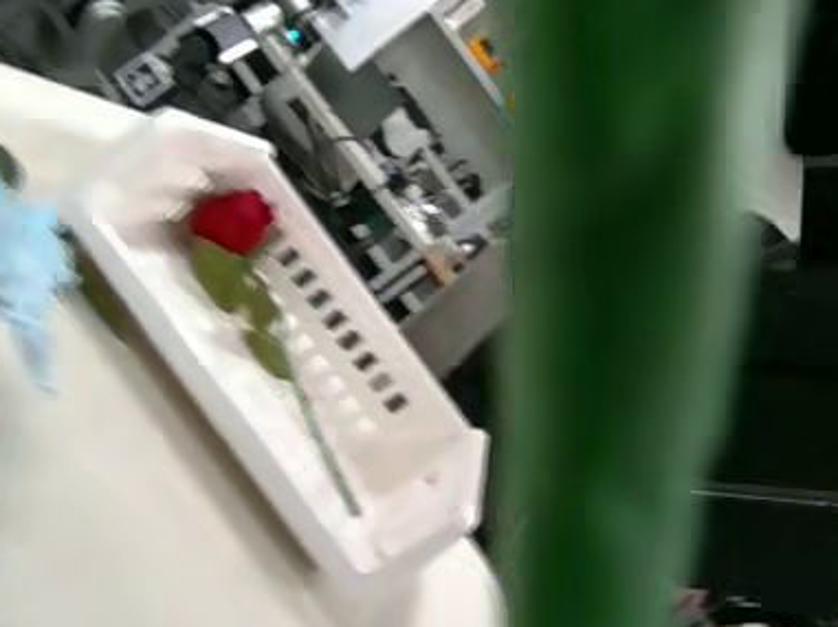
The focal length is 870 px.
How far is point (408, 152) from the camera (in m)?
3.831
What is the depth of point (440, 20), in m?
5.743
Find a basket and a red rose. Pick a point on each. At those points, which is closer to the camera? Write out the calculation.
Basket: at (364, 361), depth: about 83.4 cm
Red rose: at (238, 223), depth: about 75.3 cm
Depths: 75.3 < 83.4
Closer to the camera: red rose
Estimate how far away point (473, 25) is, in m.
5.760
